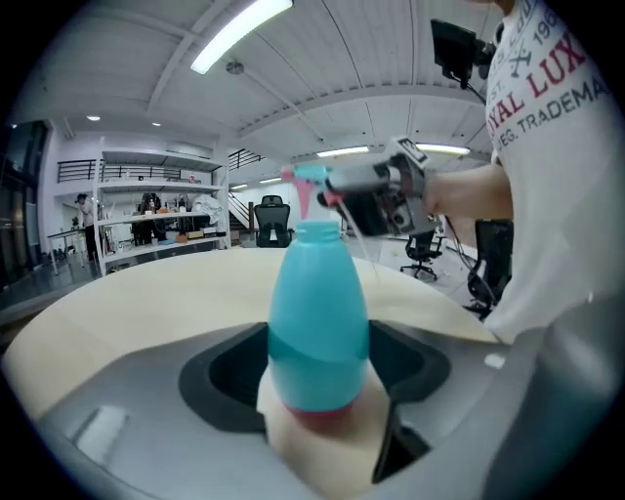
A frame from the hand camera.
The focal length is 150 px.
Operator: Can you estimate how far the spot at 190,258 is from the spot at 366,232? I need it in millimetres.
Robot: 665
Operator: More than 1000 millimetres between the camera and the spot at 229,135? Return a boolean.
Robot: true
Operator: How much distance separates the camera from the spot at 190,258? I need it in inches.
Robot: 19.9
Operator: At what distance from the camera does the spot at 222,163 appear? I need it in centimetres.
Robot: 201.1
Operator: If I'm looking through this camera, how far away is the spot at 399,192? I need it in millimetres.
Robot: 188
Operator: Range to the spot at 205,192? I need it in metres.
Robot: 2.212
